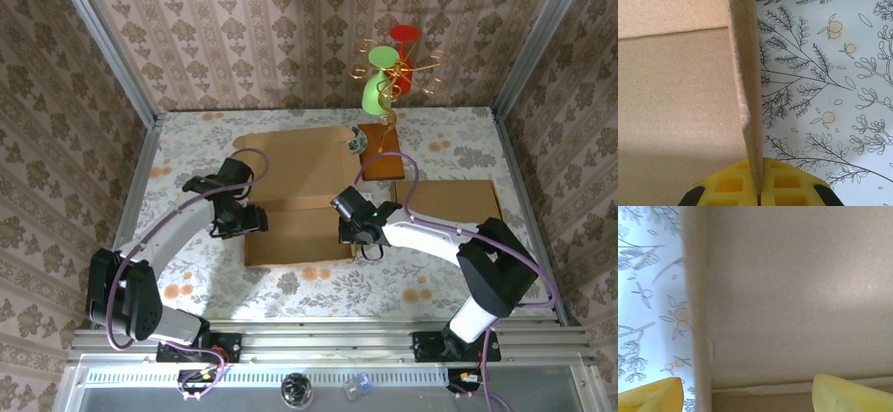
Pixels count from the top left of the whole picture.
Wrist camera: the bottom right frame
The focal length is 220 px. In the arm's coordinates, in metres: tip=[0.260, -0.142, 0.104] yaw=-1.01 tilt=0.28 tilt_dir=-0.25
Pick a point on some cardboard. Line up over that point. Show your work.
Cardboard: pixel (809, 284)
Spot straight below the gripper: (724, 321)
Error right in the picture ≈ 0.071 m
Error up in the picture ≈ 0.027 m
Picture right, in the arm's axes = (cos(yaw), sin(yaw)) = (cos(-1.01), sin(-1.01)) = (0.532, -0.847)
Picture up, in the arm's axes = (-sin(yaw), cos(yaw)) = (0.847, 0.532)
Move = error right * picture right + error up * picture up = 0.071 * (0.532, -0.847) + 0.027 * (0.847, 0.532) = (0.061, -0.046) m
New position = tip + move = (0.260, -0.142) + (0.061, -0.046) = (0.321, -0.188) m
Distance to move = sqrt(0.061^2 + (-0.046)^2) = 0.076 m
Lined up to begin with (within 0.02 m)? 0.076 >= 0.02, so no
